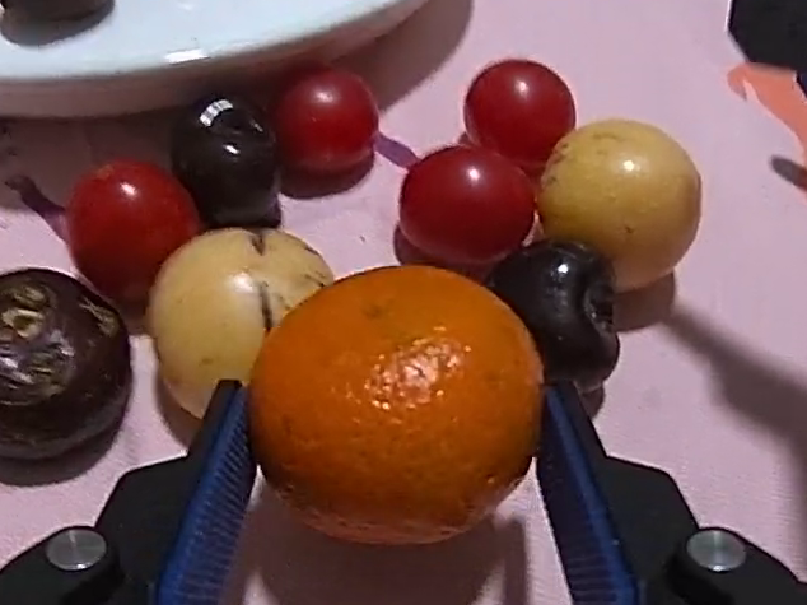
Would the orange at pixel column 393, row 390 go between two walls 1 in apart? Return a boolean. False
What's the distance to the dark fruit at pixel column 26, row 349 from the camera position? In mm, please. That's 134 mm.
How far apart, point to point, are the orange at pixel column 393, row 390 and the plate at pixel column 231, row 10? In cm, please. I'd say 17 cm.
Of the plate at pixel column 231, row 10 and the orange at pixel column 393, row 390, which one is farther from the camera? The more distant is the plate.
